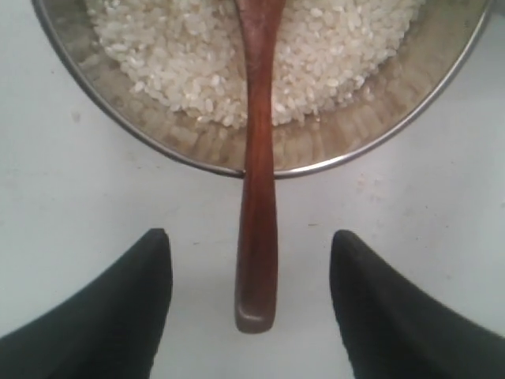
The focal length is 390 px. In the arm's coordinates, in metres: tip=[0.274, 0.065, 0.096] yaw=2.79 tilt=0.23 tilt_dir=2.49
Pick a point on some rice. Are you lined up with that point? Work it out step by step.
Rice: at (174, 64)
Going straight down, the gripper lands at: (208, 156)
Offset right in the image: about -0.017 m
Offset up in the image: about 0.055 m
Image right, in the arm's axes = (cos(yaw), sin(yaw)) = (cos(2.79), sin(2.79)) = (-0.939, 0.344)
Image up, in the arm's axes = (-sin(yaw), cos(yaw)) = (-0.344, -0.939)
Move = offset right * image right + offset up * image up = -0.017 * (-0.939, 0.344) + 0.055 * (-0.344, -0.939) = (-0.003, -0.057) m
Goal = tip + move = (0.274, 0.065) + (-0.003, -0.057) = (0.271, 0.008) m
Distance to move = sqrt((-0.003)^2 + (-0.057)^2) = 0.057 m
Lined up (within 0.02 m)? 0.057 >= 0.02, so no
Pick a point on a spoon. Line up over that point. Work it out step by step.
Spoon: at (259, 198)
Going straight down, the gripper lands at: (208, 156)
Offset right in the image: about 0.008 m
Offset up in the image: about 0.016 m, ignoring height (the point only appears below the landing spot because of the viewpoint)
Image right, in the arm's axes = (cos(yaw), sin(yaw)) = (cos(2.79), sin(2.79)) = (-0.939, 0.344)
Image up, in the arm's axes = (-sin(yaw), cos(yaw)) = (-0.344, -0.939)
Move = offset right * image right + offset up * image up = 0.008 * (-0.939, 0.344) + 0.016 * (-0.344, -0.939) = (-0.013, -0.012) m
Goal = tip + move = (0.274, 0.065) + (-0.013, -0.012) = (0.261, 0.053) m
Distance to move = sqrt((-0.013)^2 + (-0.012)^2) = 0.018 m
Lined up to begin with (within 0.02 m)? 0.018 < 0.02, so yes
